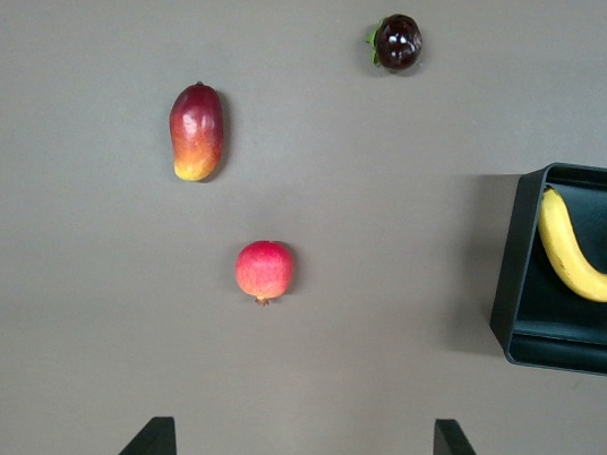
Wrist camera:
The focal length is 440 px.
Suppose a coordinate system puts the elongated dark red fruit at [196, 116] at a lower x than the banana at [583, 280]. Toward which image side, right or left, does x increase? right
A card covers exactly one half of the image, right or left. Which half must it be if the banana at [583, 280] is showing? left
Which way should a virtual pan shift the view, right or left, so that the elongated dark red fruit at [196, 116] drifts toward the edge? right
